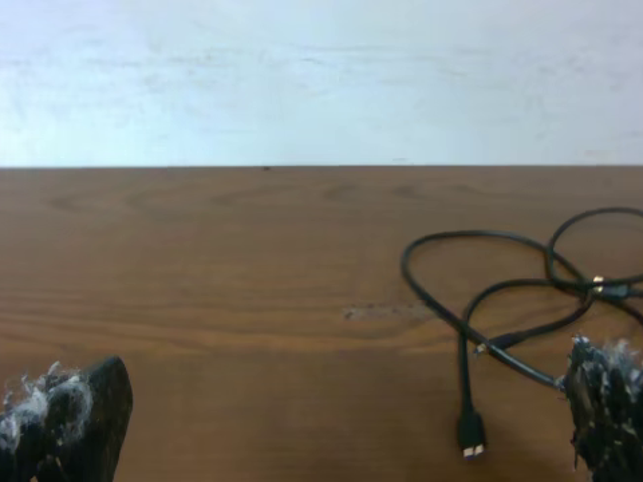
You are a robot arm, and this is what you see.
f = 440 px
Depth to point 256,241, please.
Options: 45.6 cm | 87.8 cm
45.6 cm
Tell me which of point 555,119 and point 517,272 sits nearer to the lens.
Options: point 517,272 | point 555,119
point 517,272
Looking at this photo, is point 82,409 or point 245,399 farther from where the picture was taken?
Options: point 82,409 | point 245,399
point 245,399
the depth at point 318,102?
Options: 57.0 cm | 80.7 cm
57.0 cm
Give me the depth of point 139,394.
Options: 29.6 cm | 47.1 cm
29.6 cm
Estimate the distance that separates point 517,272 and point 555,119.
Options: 63.3 cm | 137.4 cm | 29.2 cm
29.2 cm
How much distance lies between point 82,409 and point 256,241, point to point?
Options: 37.8 cm | 17.4 cm
37.8 cm
